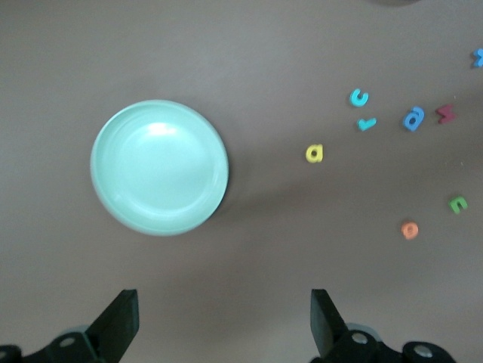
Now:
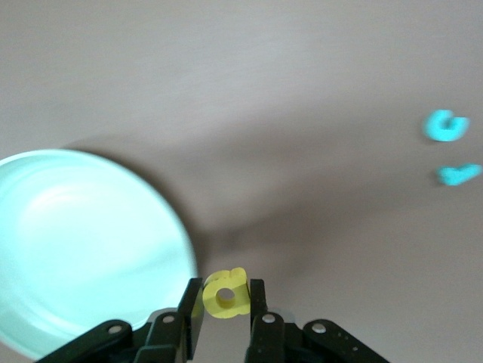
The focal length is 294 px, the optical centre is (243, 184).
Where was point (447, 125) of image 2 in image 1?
[359, 97]
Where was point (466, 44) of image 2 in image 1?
[367, 57]
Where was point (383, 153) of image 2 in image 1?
[328, 111]
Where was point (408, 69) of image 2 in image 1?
[340, 68]
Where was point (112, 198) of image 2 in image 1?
[183, 129]
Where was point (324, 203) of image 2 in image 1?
[297, 137]
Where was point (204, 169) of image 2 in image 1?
[234, 116]
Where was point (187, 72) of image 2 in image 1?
[228, 63]
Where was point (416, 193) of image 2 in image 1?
[345, 133]
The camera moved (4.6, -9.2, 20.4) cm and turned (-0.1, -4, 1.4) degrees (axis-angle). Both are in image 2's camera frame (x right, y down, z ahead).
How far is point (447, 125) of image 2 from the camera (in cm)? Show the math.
In image 1: (359, 97)
Lens distortion: small
Corrected for the turn = (359, 97) rotated by (0.1, 4, -1.4) degrees = (381, 91)
Parallax in x = 381 - 447 = -66 px
Pixels from centre = 381 - 243 = 138 px
Depth = (focal length * move right - pixels from centre * move ahead) / parallax = (294 * 4.6 - 138 * 20.4) / (-66) = (1352.4 - 2815.2) / (-66) = -1462.8 / (-66) = 22.2 cm
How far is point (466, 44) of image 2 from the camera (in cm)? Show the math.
In image 1: (367, 57)
Lens distortion: small
Corrected for the turn = (367, 57) rotated by (0.1, 4, -1.4) degrees = (389, 49)
Parallax in x = 389 - 466 = -77 px
Pixels from centre = 389 - 243 = 146 px
Depth = (focal length * move right - pixels from centre * move ahead) / parallax = (294 * 4.6 - 146 * 20.4) / (-77) = (1352.4 - 2978.4) / (-77) = -1626 / (-77) = 21.1 cm
